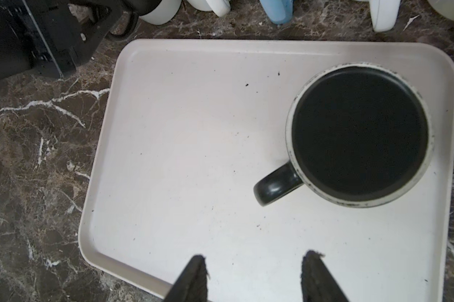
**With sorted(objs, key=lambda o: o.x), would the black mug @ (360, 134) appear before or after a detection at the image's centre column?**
after

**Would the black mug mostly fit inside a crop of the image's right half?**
yes

